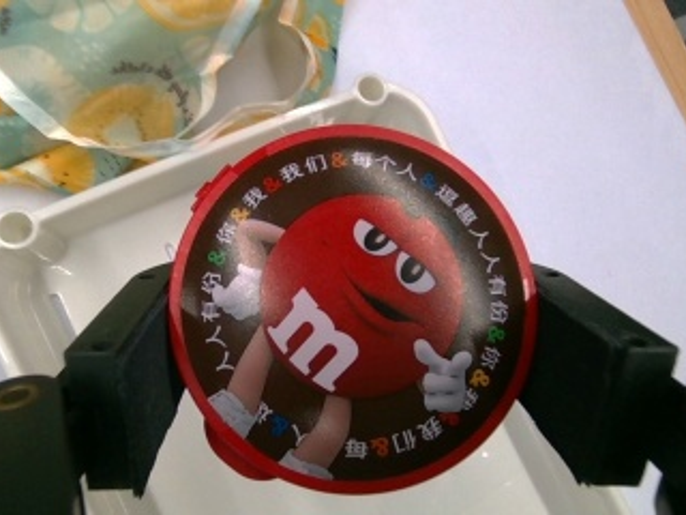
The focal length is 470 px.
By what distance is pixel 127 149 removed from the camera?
0.180m

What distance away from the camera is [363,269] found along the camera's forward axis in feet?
0.269

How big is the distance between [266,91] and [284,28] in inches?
1.23

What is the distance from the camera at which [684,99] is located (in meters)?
0.341

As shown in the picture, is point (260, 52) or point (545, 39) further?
point (545, 39)

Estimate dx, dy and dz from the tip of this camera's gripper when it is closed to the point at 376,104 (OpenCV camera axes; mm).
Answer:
(17, -78, 108)

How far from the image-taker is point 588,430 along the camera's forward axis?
0.075 m

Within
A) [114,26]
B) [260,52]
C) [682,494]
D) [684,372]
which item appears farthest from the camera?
[684,372]

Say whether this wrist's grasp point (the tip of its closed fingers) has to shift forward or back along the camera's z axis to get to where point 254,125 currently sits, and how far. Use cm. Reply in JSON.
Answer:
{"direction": "forward", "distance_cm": 8.9}

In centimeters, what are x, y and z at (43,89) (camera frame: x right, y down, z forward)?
(-11.0, -6.2, 16.1)

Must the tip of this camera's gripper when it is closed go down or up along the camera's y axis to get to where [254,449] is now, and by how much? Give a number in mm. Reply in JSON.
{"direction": "down", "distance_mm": 26}

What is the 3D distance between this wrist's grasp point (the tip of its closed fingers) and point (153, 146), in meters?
0.116

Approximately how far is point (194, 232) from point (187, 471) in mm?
171

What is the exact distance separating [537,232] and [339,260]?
231 millimetres

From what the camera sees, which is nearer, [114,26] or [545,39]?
[114,26]

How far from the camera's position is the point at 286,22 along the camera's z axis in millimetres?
231

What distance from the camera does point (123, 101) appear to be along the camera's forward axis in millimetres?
181

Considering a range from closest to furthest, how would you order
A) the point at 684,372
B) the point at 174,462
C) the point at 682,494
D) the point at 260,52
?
1. the point at 682,494
2. the point at 174,462
3. the point at 260,52
4. the point at 684,372

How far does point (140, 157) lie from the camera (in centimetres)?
18.6

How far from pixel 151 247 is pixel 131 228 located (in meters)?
0.013

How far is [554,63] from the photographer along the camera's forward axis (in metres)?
0.304

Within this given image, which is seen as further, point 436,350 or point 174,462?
point 174,462

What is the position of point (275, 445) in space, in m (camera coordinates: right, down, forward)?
(-0.012, 0.032, 0.079)

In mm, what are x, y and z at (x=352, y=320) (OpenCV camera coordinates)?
(2, 11, 82)

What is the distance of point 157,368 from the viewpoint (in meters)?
0.075

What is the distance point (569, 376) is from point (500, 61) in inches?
10.24

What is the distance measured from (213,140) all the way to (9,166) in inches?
3.50
